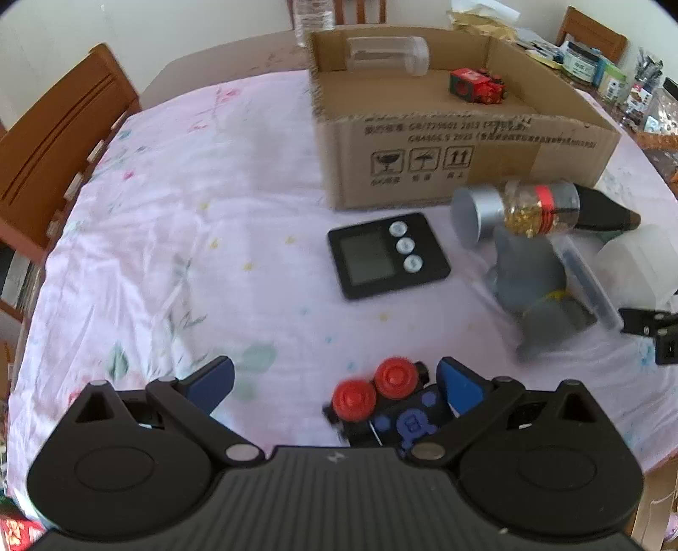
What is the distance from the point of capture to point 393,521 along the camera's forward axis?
40mm

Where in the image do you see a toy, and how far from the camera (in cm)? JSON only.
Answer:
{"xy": [381, 402], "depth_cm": 12.7}

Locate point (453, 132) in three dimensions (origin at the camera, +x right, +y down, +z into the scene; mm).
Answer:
(69, -90, 160)

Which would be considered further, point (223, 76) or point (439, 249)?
point (223, 76)

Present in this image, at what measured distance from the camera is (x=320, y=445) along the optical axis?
0.145 m

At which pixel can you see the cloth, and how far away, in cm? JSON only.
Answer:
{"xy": [178, 221], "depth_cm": 22.1}

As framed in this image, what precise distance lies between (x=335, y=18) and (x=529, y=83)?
1.020 meters

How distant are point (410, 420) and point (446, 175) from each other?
15.3 centimetres

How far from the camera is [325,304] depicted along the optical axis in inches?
7.20

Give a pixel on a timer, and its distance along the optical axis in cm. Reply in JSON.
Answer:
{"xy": [385, 254], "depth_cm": 18.9}

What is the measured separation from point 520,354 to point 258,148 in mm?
259

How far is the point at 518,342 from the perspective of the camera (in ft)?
0.528

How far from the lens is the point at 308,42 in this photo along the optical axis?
24.7 centimetres

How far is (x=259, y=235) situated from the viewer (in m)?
0.210

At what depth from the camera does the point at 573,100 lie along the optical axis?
19.5cm

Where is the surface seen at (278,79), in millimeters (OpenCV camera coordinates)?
(-73, -260, 334)

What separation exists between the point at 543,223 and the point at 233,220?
8.35 inches

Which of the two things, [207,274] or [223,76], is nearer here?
[207,274]

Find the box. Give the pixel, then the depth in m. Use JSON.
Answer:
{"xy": [466, 165], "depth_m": 0.185}

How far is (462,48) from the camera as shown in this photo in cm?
29.8

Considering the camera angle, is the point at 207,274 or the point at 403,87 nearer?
the point at 207,274
